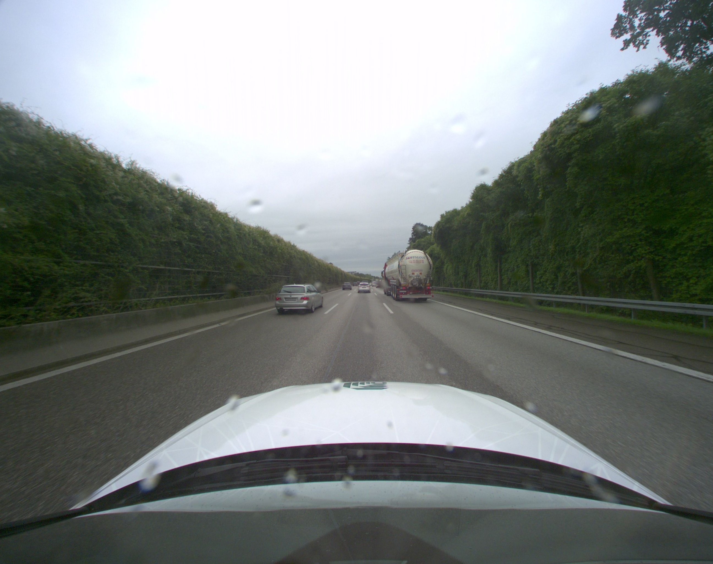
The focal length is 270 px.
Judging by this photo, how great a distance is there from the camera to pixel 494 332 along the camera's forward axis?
7792mm

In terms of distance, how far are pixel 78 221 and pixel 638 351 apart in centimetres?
1251

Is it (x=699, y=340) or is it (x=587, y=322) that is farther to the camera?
(x=587, y=322)

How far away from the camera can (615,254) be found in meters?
11.1

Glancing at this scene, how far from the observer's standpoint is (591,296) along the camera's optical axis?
13659 millimetres

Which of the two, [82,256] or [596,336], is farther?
[596,336]

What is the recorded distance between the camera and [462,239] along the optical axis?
27.1 m

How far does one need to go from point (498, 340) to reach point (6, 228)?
10.1 metres

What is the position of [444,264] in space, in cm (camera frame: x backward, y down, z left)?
(-3746, -224, -1173)

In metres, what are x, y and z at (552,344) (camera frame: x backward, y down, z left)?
(-6.16, 1.47, -4.41)

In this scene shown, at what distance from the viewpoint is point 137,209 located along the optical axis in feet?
25.4

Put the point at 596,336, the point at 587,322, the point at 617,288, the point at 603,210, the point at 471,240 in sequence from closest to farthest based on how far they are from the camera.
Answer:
1. the point at 596,336
2. the point at 587,322
3. the point at 603,210
4. the point at 617,288
5. the point at 471,240

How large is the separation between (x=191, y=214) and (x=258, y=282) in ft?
22.1

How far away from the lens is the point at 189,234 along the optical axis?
33.1ft

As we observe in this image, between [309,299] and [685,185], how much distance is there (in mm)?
15255

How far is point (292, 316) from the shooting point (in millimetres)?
12298

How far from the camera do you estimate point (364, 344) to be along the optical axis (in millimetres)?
6545

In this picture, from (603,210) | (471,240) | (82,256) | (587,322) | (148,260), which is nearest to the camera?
(82,256)

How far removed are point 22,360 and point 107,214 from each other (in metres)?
3.76

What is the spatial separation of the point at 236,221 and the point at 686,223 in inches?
716

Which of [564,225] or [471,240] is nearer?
[564,225]

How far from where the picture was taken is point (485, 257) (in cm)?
2511

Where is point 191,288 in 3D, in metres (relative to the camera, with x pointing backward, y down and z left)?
(-10.61, 0.32, 6.77)
